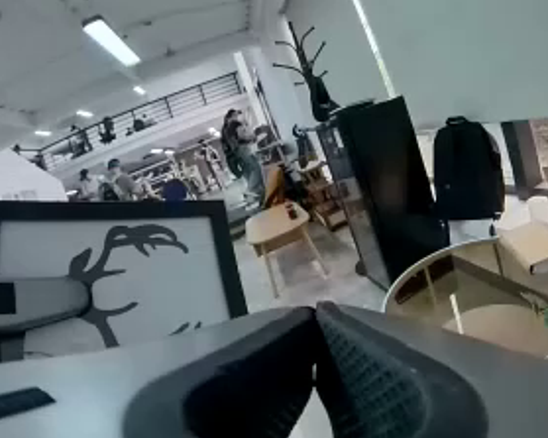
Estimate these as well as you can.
### What distance separates point (401, 224) from the camera?
(a) 1.50 metres
(b) 2.41 metres
a

### Tell me if point (344, 118) is nearer to the camera than 1 metre.
(a) Yes
(b) No
b

### how much behind point (332, 242) is point (156, 69)
(a) 0.65 metres
(b) 0.17 metres
(c) 1.27 metres
(d) 0.33 metres
c

### Is point (466, 317) nearer than 0.4 metres to the camera or not?
(a) No
(b) Yes
a

### How far is point (507, 124) from where the picture was taken?
(a) 0.60 metres
(b) 1.06 metres
b

### distance from camera to point (50, 171)?
(a) 1.61 metres
(b) 3.30 metres
(c) 4.72 metres
(d) 2.31 metres
c

